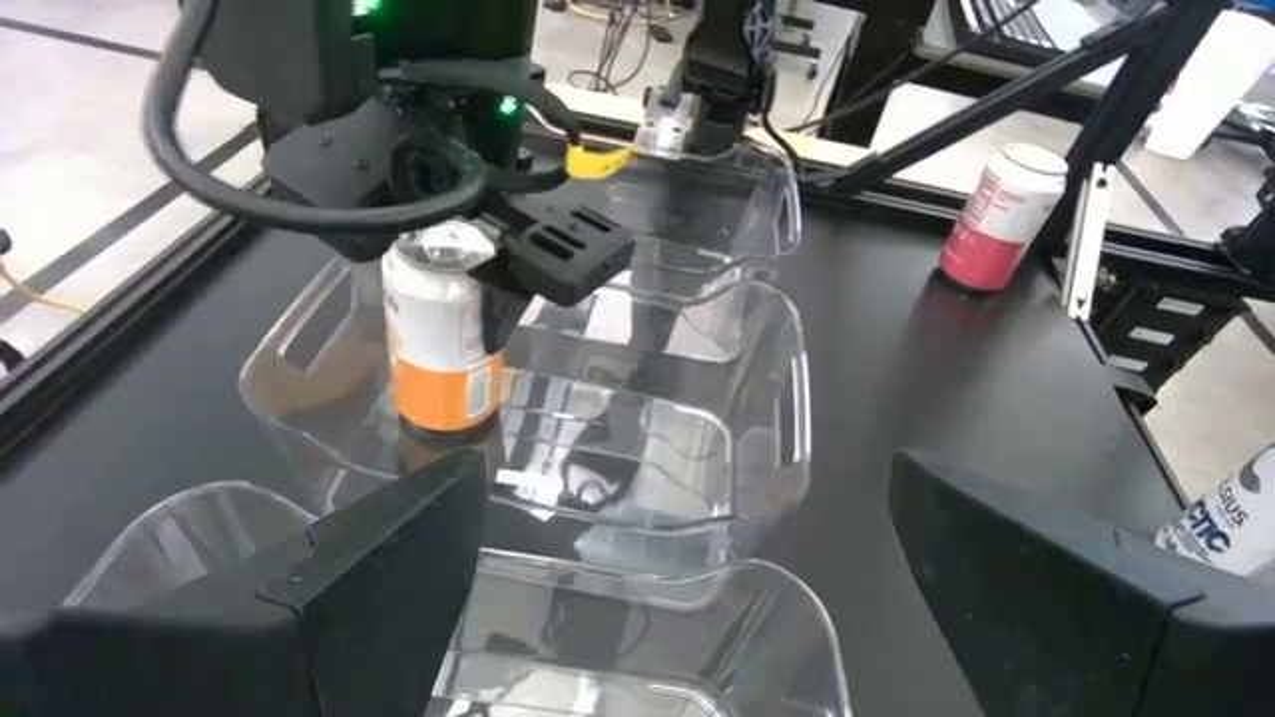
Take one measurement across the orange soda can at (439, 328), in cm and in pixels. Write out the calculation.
Real span ≈ 5.1 cm
Opposite edges: (388, 332), (483, 325)
Span in the image = √((483 - 388)² + (332 - 325)²) = 95 px
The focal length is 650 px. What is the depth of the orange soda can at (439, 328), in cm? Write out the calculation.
Distance = focal length · real span / span in the image = 650 · 5.1 / 95 = 34.9 cm
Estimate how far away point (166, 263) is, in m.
0.478
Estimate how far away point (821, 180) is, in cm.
71.6
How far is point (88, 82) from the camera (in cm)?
257.3
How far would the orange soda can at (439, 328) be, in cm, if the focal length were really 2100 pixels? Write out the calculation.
Distance = focal length · real span / span in the image = 2100 · 5.1 / 95 = 112.7 cm
